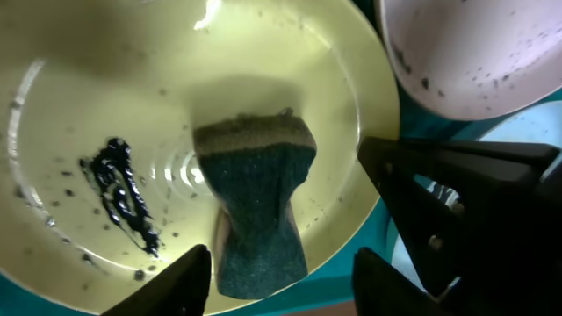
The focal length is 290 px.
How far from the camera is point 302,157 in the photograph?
121 mm

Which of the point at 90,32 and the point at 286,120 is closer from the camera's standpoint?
the point at 90,32

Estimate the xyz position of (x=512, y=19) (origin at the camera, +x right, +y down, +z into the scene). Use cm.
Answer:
(12.6, -7.6, 15.4)

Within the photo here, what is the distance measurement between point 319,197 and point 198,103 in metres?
0.093

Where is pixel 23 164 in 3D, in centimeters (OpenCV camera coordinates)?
(-10.4, 0.2, 11.3)

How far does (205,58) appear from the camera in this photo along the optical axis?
11.7 cm

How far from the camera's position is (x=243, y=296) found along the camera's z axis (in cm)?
15.1

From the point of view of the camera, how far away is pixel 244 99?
0.429ft

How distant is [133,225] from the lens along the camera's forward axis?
0.478ft

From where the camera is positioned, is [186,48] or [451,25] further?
[451,25]

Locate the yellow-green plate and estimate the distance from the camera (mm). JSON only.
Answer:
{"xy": [79, 79], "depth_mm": 106}

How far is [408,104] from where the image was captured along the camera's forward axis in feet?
0.548

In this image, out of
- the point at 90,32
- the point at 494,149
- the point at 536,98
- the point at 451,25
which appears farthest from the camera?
the point at 536,98

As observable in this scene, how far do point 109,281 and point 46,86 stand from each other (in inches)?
4.14

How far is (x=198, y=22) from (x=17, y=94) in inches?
2.73

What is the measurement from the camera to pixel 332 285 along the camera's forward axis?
23.7cm

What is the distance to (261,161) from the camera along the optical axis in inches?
4.51

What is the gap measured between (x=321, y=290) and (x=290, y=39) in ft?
0.638

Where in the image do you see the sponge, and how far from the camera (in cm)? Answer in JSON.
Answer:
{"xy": [259, 202], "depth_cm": 12.4}
